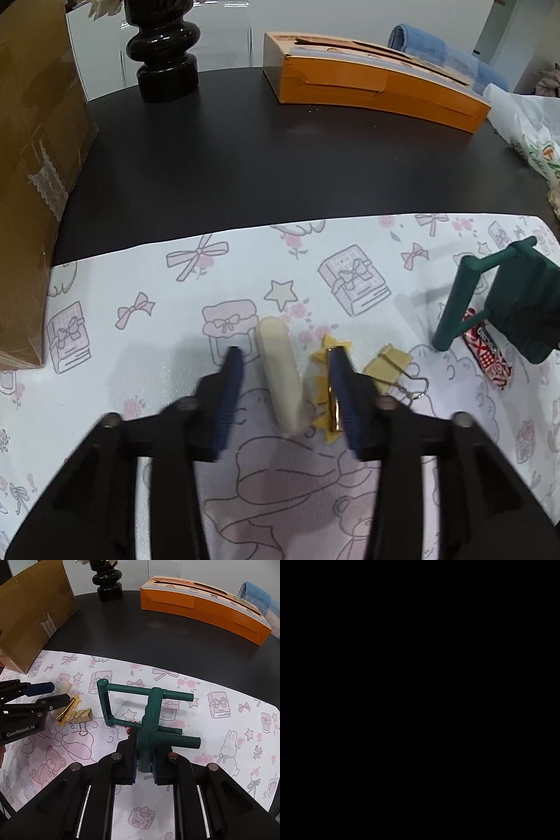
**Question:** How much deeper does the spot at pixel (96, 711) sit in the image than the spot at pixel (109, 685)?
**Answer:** Roughly 5.0 cm

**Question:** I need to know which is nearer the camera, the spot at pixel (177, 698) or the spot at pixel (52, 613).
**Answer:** The spot at pixel (177, 698)

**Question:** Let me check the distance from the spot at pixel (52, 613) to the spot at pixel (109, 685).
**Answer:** Roughly 30.5 cm

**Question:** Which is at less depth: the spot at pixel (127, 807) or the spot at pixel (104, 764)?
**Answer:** The spot at pixel (104, 764)

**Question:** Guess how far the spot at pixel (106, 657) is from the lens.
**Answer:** Roughly 22.0 cm

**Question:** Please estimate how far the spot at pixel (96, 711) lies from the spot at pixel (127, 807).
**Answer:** Roughly 14.0 cm

